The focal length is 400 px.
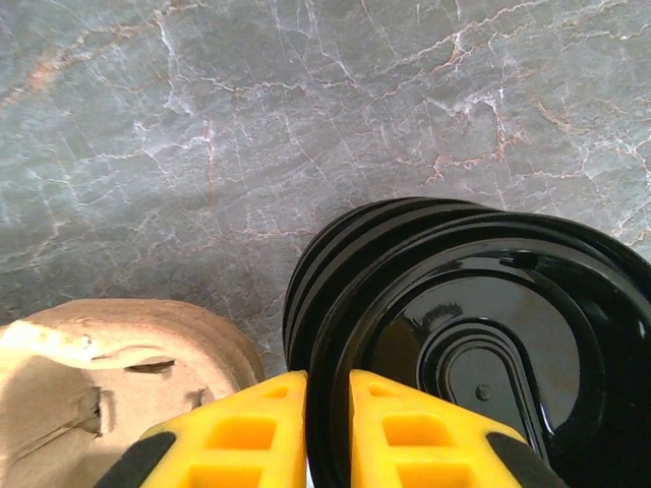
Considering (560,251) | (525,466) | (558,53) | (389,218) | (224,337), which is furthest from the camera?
(558,53)

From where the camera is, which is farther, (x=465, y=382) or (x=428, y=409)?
(x=465, y=382)

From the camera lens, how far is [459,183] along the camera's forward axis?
0.615 feet

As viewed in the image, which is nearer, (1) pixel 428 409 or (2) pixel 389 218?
(1) pixel 428 409

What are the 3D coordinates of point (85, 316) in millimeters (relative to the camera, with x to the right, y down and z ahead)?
(-80, 25, 130)

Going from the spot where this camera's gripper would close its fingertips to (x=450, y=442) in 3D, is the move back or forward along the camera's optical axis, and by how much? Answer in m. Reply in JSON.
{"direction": "back", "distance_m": 0.029}

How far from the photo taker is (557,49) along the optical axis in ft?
0.597

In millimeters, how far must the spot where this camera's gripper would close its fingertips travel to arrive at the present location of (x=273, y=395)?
19

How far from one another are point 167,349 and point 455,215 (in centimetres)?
9.7

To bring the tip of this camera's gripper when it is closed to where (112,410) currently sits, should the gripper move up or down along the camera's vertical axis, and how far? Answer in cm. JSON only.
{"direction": "down", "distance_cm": 3.9}

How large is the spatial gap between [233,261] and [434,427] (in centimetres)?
14.1

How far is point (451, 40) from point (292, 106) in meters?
0.080

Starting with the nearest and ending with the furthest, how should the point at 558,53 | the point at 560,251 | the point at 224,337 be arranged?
the point at 560,251, the point at 224,337, the point at 558,53

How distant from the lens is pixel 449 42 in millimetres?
183

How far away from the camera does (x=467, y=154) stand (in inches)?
7.34

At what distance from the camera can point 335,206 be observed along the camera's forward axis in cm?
19.0

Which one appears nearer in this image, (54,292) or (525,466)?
(525,466)

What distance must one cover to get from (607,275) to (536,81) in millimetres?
127

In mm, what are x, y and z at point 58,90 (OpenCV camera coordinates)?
(-130, -72, 189)

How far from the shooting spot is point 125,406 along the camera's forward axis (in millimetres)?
172

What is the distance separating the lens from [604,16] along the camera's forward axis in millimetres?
180

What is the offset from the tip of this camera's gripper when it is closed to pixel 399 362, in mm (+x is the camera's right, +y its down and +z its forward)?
(18, -3, 12)

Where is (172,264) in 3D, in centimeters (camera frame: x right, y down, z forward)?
(-7.7, 1.2, 19.4)

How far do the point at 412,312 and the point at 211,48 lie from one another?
158 millimetres

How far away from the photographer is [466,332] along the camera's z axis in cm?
10.7

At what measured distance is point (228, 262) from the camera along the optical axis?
0.633ft

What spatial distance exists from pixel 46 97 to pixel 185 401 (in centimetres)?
15.8
